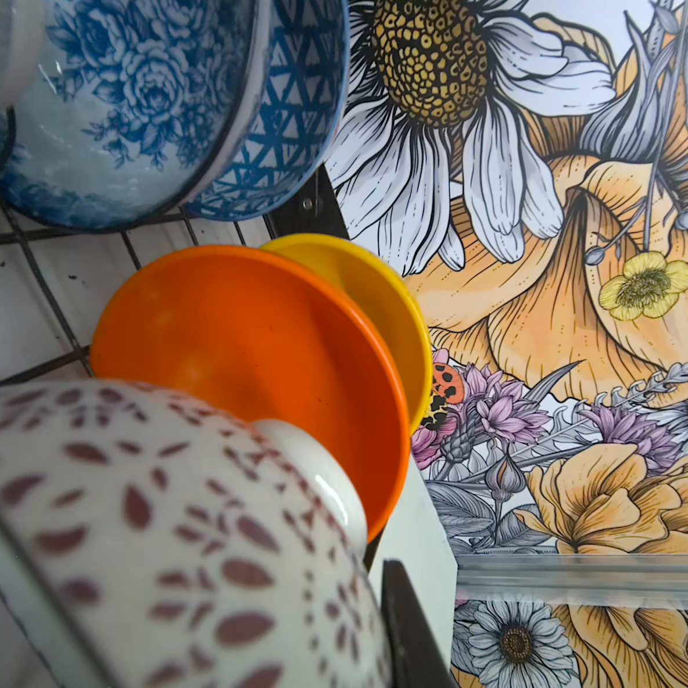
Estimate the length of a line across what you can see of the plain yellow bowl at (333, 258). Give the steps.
Physical span ~ 8.1 cm
Opposite edges: (307, 233), (430, 385)
Apparent span = sqrt((430 - 307)**2 + (385 - 233)**2) = 196 px
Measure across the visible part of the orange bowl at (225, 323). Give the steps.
Physical span ~ 9.8 cm
Opposite edges: (130, 279), (409, 444)
Apparent span = sqrt((409 - 130)**2 + (444 - 279)**2) = 324 px
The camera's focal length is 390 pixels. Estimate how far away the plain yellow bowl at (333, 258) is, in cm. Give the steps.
Distance from the camera = focal length * physical span / apparent span = 390 * 8.1 / 196 = 16.1 cm
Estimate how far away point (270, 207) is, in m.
0.169
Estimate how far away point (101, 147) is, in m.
0.146
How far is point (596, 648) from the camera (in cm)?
44.8
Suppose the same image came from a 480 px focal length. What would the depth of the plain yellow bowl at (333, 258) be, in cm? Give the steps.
Distance from the camera = focal length * physical span / apparent span = 480 * 8.1 / 196 = 19.8 cm
